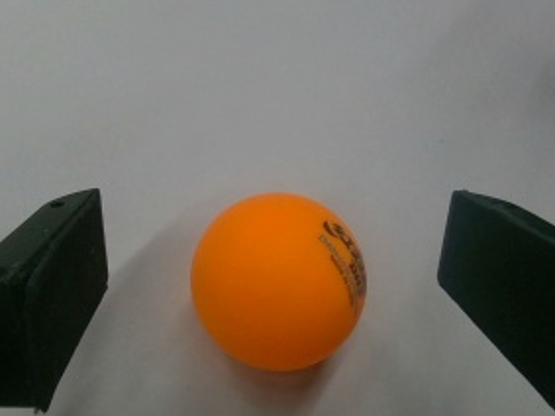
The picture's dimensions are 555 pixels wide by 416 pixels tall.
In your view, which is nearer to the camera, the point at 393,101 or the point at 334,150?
the point at 334,150

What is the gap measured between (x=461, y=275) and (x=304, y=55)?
0.12 meters

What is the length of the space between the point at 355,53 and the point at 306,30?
2.5 centimetres

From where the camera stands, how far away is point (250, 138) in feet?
0.50

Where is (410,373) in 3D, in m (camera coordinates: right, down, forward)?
(0.035, 0.044, 0.118)

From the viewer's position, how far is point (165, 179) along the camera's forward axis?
0.437 ft

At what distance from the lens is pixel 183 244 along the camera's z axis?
122 millimetres

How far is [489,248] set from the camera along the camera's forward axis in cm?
8.8

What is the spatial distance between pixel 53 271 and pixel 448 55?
0.20 metres

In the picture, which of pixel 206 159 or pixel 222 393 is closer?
pixel 222 393

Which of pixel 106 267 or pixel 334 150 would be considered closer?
pixel 106 267

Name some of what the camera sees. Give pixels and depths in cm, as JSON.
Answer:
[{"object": "ball", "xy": [275, 279], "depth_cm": 8.5}]

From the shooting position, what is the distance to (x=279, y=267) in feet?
0.28

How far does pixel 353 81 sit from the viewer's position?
0.18 m

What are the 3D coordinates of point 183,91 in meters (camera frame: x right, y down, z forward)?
(-0.035, -0.044, 0.156)

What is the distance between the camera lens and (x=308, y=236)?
0.09m

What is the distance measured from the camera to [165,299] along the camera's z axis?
0.11 m

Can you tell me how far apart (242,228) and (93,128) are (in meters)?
0.08
